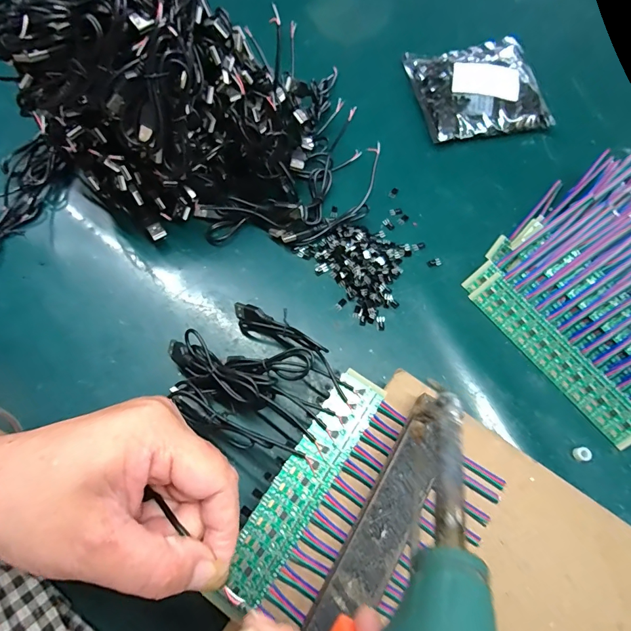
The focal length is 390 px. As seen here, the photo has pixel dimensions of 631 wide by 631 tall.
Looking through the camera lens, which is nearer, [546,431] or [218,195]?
[546,431]

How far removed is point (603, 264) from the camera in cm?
31.8

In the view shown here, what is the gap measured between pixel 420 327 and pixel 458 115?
242 millimetres

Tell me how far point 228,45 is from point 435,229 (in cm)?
23.9

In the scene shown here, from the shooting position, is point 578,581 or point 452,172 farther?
point 452,172

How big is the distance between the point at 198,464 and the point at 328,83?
43.2 centimetres

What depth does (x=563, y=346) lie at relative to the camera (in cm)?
32.4

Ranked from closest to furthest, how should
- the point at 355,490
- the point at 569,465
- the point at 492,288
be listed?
the point at 355,490 < the point at 569,465 < the point at 492,288

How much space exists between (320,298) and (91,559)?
24.6 centimetres

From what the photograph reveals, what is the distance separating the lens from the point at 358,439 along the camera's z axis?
0.878 feet

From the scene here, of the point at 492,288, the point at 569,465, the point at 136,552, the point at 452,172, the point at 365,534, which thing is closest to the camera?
the point at 136,552

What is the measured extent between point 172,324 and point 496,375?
0.274 meters

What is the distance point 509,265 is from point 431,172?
133 millimetres

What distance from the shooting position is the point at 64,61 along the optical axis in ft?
0.862

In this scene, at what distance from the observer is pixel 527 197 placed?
39.7 cm

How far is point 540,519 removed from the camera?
0.254 m

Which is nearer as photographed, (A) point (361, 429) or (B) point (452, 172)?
(A) point (361, 429)

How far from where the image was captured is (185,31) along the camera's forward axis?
280 millimetres

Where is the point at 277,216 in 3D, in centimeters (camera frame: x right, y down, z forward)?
(-3.5, -9.2, 36.0)

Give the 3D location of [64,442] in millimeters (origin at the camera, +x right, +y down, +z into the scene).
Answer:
(-101, 51, 156)

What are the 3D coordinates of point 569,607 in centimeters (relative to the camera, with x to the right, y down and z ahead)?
(15.4, 17.7, 23.8)

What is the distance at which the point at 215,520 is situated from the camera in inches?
6.69

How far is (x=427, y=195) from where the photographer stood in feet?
1.306
